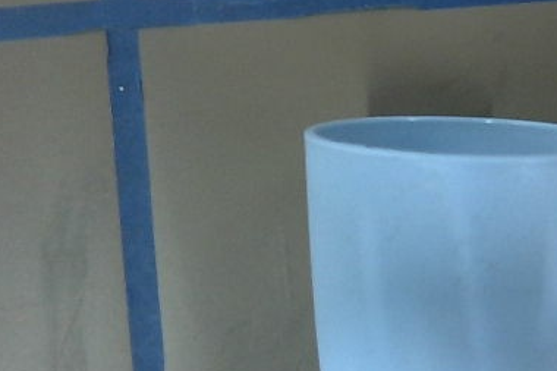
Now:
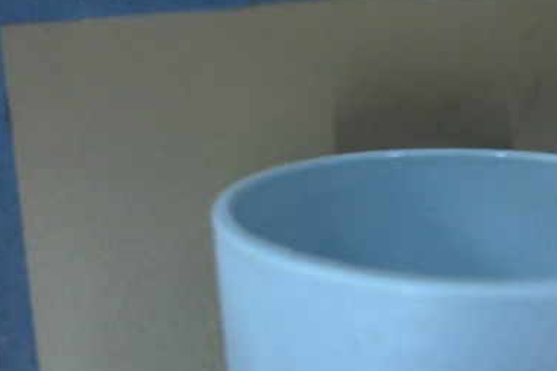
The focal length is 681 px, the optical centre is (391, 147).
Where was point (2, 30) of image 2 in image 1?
[139, 31]
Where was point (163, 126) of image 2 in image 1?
[248, 98]
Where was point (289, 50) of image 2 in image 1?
[335, 46]
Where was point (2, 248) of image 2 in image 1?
[134, 183]
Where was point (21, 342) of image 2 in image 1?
[145, 250]
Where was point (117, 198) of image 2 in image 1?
[215, 148]
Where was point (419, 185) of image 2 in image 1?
[425, 138]
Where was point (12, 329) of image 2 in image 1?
[139, 240]
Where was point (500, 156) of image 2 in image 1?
[480, 118]
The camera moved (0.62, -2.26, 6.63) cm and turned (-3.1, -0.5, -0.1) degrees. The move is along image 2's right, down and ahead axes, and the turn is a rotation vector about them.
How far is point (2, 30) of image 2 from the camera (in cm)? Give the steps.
Same point in image 1: (139, 31)
Lens distortion: small
With the camera's turn undone = (139, 31) rotated by (3.1, 0.5, 0.1) degrees = (143, -7)
Disparity in x = 143 - 2 = 141 px
Pixels from centre = 143 - 391 = -248 px
Depth = (focal length × move right - pixels from centre × move ahead) / disparity = (681 × 0.62 - (-248) × 6.63) / 141 = (422.22 - (-1644.24)) / 141 = 2066.46 / 141 = 14.7 cm
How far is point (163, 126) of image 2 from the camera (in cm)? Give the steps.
Same point in image 1: (248, 98)
Lens distortion: small
With the camera's turn undone = (248, 98) rotated by (3.1, 0.5, 0.1) degrees = (254, 61)
Disparity in x = 254 - 163 = 91 px
Pixels from centre = 254 - 391 = -137 px
Depth = (focal length × move right - pixels from centre × move ahead) / disparity = (681 × 0.62 - (-137) × 6.63) / 91 = (422.22 - (-908.31)) / 91 = 1330.53 / 91 = 14.6 cm
